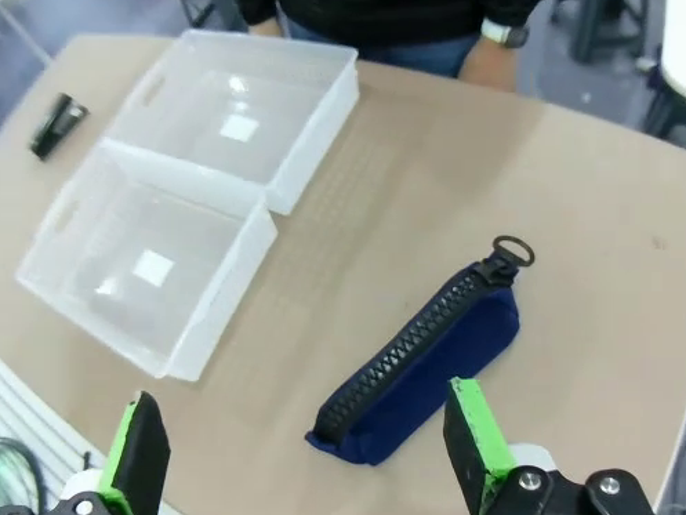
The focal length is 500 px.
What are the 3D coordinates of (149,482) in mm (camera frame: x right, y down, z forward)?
(-51, 58, 116)

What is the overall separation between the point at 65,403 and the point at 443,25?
72.6 cm

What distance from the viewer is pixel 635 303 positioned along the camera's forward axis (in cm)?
44.5

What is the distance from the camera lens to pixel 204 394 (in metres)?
0.580

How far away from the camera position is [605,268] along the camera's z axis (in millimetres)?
476

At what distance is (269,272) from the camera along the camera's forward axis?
24.69 inches

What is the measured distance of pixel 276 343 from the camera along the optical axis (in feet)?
1.912

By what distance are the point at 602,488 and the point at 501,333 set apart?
0.397 m

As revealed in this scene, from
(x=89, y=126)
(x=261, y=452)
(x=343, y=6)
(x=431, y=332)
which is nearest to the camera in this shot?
(x=431, y=332)

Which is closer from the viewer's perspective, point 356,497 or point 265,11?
point 356,497

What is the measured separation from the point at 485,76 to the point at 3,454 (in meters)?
0.926

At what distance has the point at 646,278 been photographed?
0.451 metres

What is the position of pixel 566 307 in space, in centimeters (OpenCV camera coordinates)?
(22.7, 4.9, 47.6)

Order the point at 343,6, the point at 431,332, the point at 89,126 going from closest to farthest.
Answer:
the point at 431,332 → the point at 343,6 → the point at 89,126

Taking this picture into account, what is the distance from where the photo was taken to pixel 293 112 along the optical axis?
0.697m

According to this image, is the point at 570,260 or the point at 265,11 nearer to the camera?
the point at 570,260

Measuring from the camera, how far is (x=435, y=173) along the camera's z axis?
630mm

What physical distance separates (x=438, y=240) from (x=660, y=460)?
34.0cm

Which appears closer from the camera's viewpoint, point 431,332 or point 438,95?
point 431,332

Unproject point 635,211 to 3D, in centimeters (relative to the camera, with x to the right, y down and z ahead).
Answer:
(32.1, -5.4, 49.0)

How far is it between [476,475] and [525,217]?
484 millimetres

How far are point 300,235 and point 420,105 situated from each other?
0.820ft

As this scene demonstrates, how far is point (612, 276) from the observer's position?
469 mm
